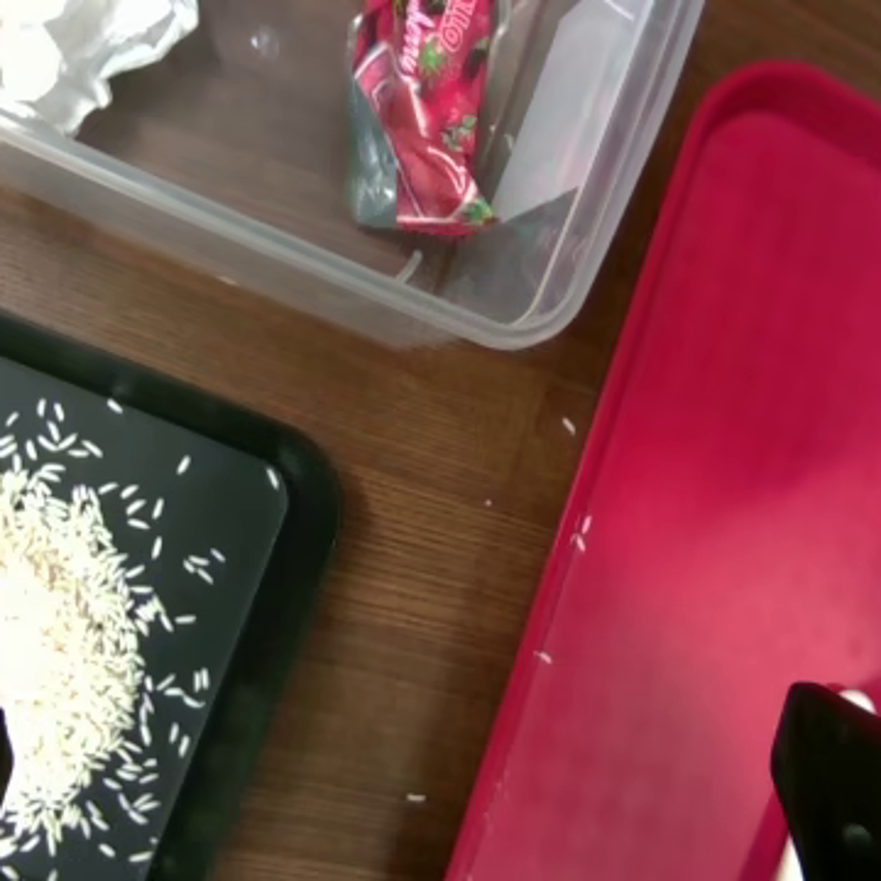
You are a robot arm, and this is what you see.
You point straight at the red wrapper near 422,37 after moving 1 cm to the right and 8 cm up.
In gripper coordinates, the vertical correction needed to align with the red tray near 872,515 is 10 cm down.
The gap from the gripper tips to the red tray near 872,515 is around 30 cm.
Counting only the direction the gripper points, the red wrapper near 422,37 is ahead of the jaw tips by 21 cm.
